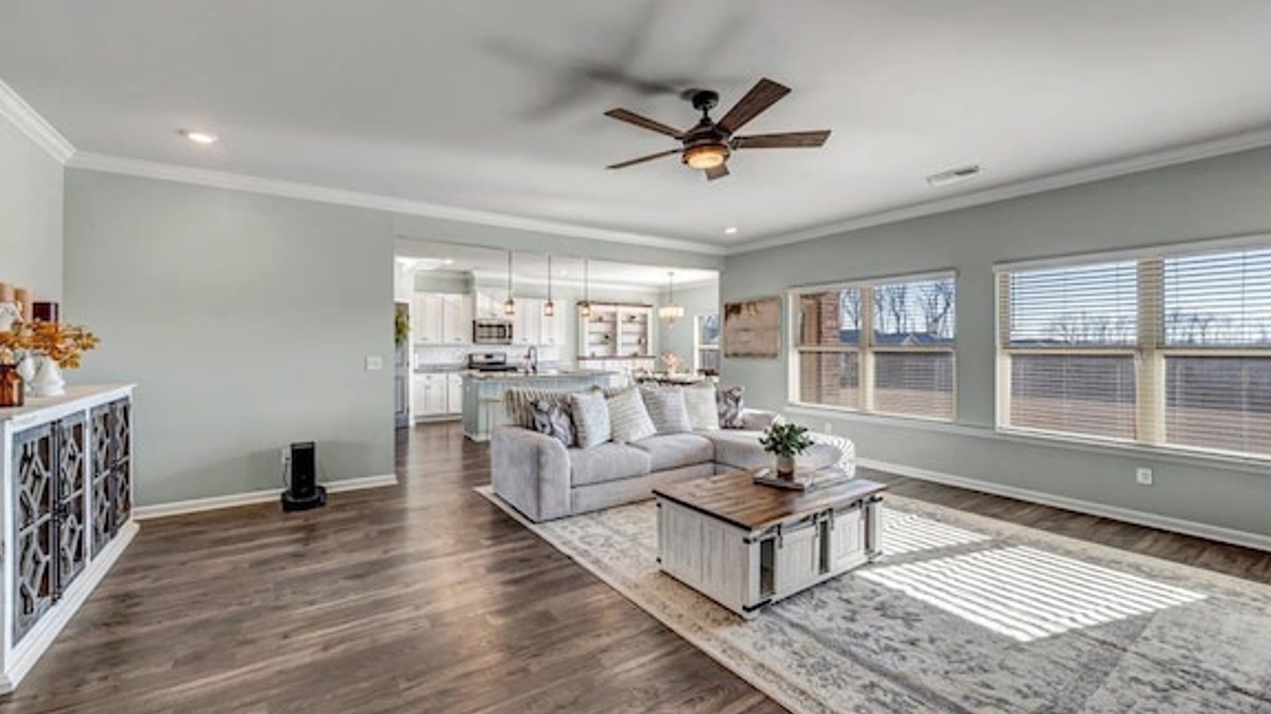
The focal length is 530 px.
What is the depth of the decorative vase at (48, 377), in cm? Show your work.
Edge pixels: (47, 356), (47, 398)
True span ≈ 22.4 cm
Apparent span = 398 - 356 = 42 px
Depth = focal length · true span / apparent span = 530 · 22.4 / 42 = 282.7 cm
